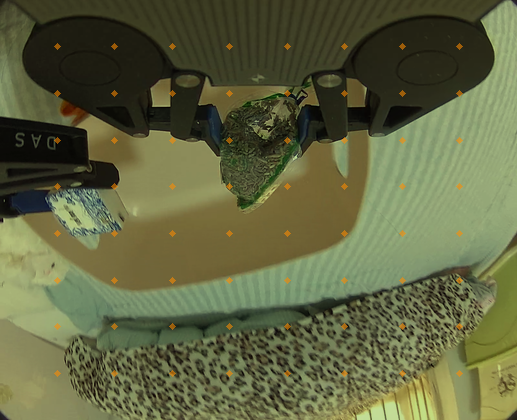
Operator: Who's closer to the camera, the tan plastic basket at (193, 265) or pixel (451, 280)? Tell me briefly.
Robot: Going with the tan plastic basket at (193, 265).
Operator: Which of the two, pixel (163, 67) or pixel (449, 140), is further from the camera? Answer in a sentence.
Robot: Pixel (449, 140) is further away.
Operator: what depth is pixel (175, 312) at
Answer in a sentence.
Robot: The depth is 580 mm.
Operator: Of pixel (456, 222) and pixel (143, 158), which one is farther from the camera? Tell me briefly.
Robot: Probably pixel (456, 222).
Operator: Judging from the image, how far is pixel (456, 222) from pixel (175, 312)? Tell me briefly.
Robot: Around 736 mm.
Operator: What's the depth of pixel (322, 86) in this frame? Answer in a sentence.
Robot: It's 62 mm away.
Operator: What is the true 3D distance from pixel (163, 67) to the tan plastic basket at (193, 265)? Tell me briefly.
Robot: Best guess: 236 mm.
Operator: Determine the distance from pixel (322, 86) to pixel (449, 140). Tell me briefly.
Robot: 332 mm or so.
